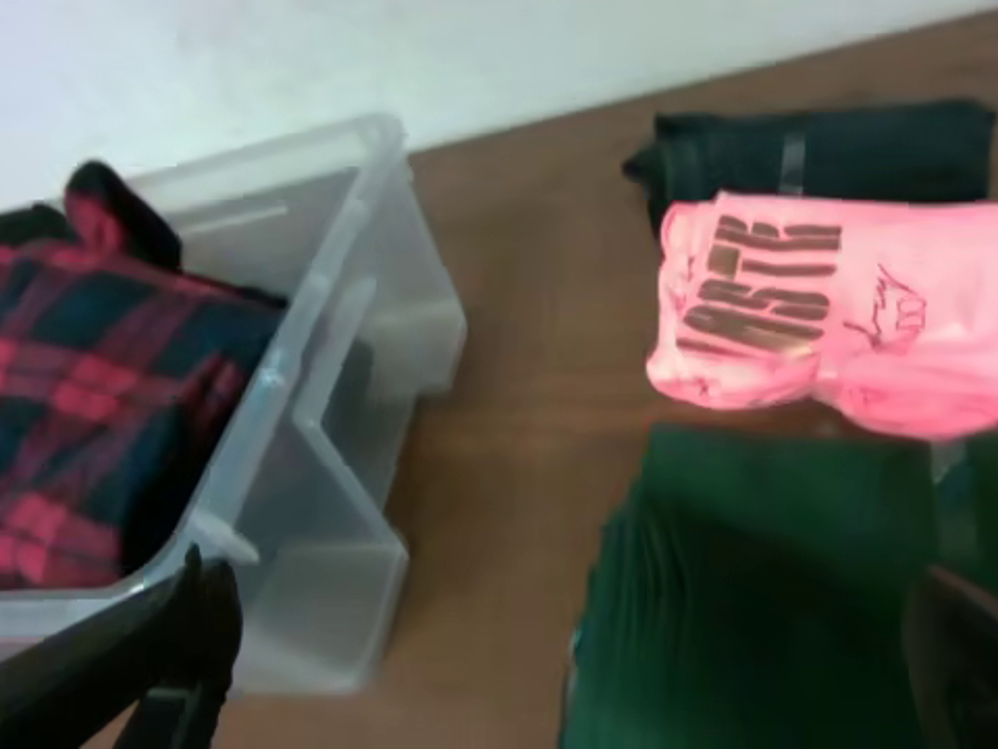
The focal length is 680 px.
Pushing it away from the image centre, which direction does the green garment at 784,593 go: right or left?

right

Suppose someone pokes the pink shirt at 857,313 so it slides left in the picture; does it go toward the centre or away from the centre of the frame?

toward the centre

